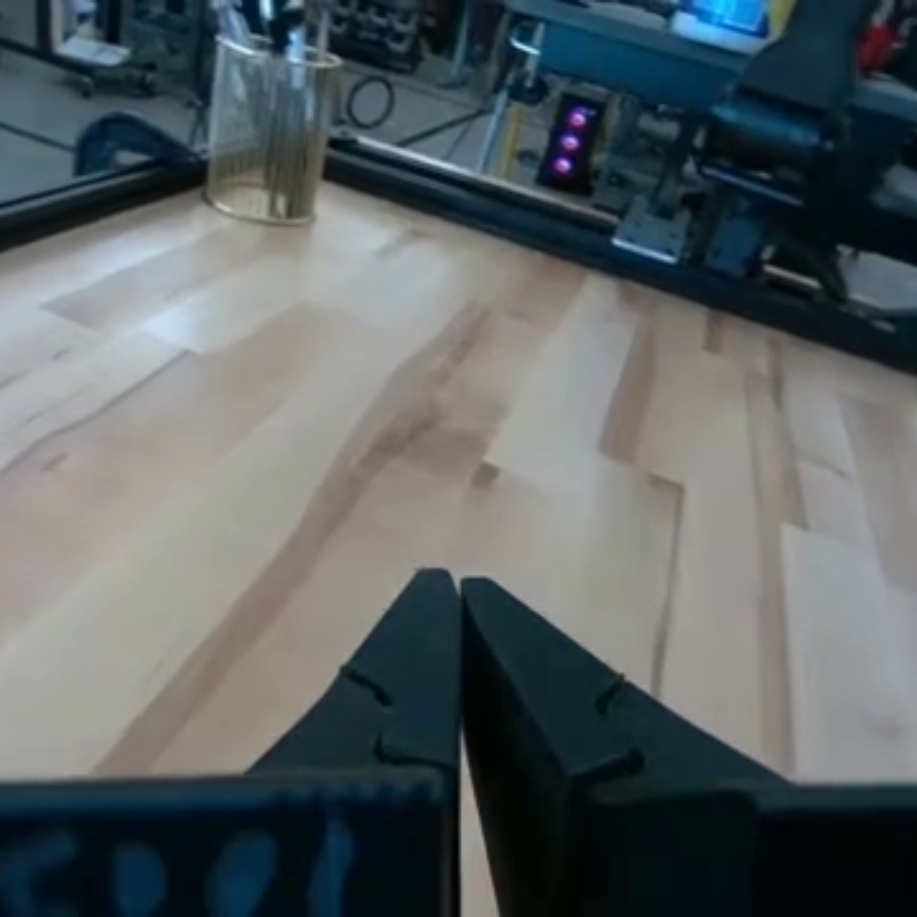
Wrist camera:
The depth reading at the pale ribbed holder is 51.4 cm.
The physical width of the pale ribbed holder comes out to 7.6 cm.
